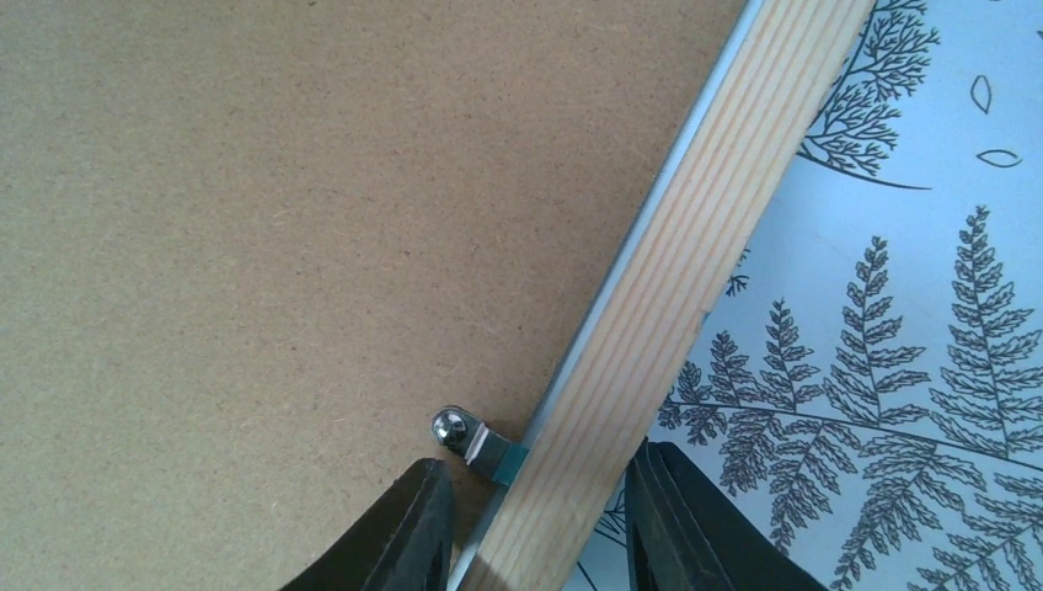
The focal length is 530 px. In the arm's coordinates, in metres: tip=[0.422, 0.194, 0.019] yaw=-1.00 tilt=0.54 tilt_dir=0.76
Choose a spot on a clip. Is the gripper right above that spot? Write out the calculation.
Clip: at (474, 441)
Spot straight below the gripper: (534, 488)
Error right in the picture ≈ -0.012 m
Error up in the picture ≈ 0.008 m
Picture right, in the arm's axes = (cos(yaw), sin(yaw)) = (cos(-1.00), sin(-1.00)) = (0.540, -0.841)
Picture up, in the arm's axes = (-sin(yaw), cos(yaw)) = (0.841, 0.540)
Move = error right * picture right + error up * picture up = -0.012 * (0.540, -0.841) + 0.008 * (0.841, 0.540) = (0.000, 0.014) m
Target = tip + move = (0.422, 0.194) + (0.000, 0.014) = (0.422, 0.208) m
Length of the move = sqrt(0.000^2 + 0.014^2) = 0.014 m
Lined up (within 0.02 m)? 0.014 < 0.02, so yes
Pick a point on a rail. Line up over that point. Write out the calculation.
Rail: at (701, 222)
Spot straight below the gripper: (534, 488)
Error right in the picture ≈ 0.029 m
Error up in the picture ≈ 0.045 m
Picture right, in the arm's axes = (cos(yaw), sin(yaw)) = (cos(-1.00), sin(-1.00)) = (0.540, -0.841)
Picture up, in the arm's axes = (-sin(yaw), cos(yaw)) = (0.841, 0.540)
Move = error right * picture right + error up * picture up = 0.029 * (0.540, -0.841) + 0.045 * (0.841, 0.540) = (0.054, 0.000) m
Target = tip + move = (0.422, 0.194) + (0.054, 0.000) = (0.476, 0.194) m
Length of the move = sqrt(0.054^2 + 0.000^2) = 0.054 m
Lined up before the move (within 0.02 m)? 0.054 >= 0.02, so no
